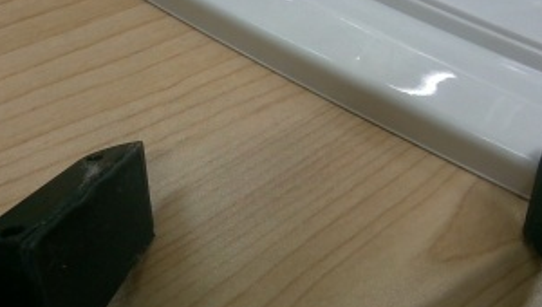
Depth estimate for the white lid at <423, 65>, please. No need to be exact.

Depth: 9 cm.

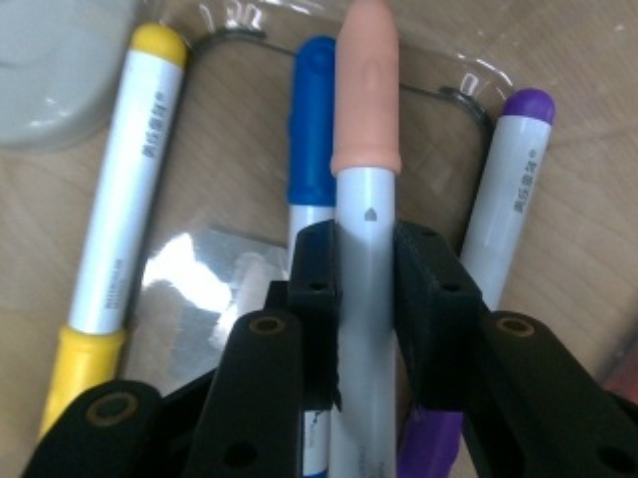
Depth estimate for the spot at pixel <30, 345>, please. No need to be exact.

Depth: 15 cm.

